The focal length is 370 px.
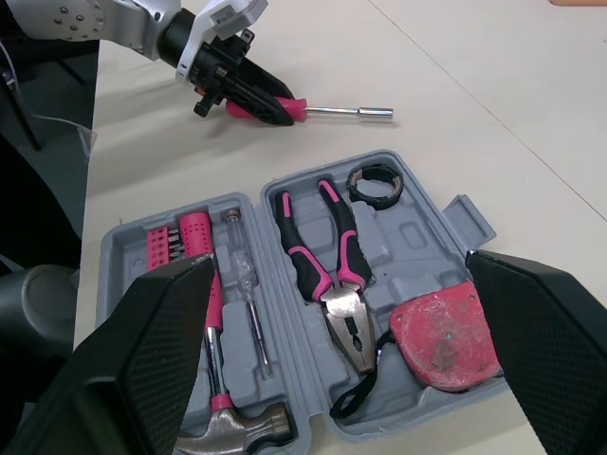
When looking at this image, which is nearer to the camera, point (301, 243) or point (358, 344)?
point (358, 344)

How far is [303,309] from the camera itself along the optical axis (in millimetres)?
239

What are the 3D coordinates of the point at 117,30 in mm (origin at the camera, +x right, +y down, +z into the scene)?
(-168, -179, 334)

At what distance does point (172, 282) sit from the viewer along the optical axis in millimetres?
75

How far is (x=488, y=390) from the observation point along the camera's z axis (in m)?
0.195

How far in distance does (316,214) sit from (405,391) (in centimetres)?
14.1

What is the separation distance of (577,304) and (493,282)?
0.075 ft

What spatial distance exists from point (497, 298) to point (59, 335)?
40.1cm

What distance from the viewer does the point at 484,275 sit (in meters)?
0.091

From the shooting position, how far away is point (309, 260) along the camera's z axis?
10.07 inches

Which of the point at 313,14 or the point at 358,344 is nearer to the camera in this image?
the point at 358,344

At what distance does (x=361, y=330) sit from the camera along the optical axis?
0.225 m

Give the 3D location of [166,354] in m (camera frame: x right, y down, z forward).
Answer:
(-0.026, 0.023, 0.070)

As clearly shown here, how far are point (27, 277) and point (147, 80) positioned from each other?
0.888 ft

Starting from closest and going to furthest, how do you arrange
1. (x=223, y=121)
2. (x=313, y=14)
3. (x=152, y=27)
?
(x=152, y=27) → (x=223, y=121) → (x=313, y=14)

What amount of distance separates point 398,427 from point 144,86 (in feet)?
1.518

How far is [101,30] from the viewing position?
13.00 inches

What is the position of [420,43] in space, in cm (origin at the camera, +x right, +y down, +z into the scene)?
(14.2, -22.7, 45.2)

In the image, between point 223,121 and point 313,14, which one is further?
point 313,14

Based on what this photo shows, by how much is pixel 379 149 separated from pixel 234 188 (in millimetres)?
130

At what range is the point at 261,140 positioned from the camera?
14.50 inches

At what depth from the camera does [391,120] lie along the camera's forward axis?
0.367m

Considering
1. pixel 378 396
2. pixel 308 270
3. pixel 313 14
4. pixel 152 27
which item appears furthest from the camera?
pixel 313 14
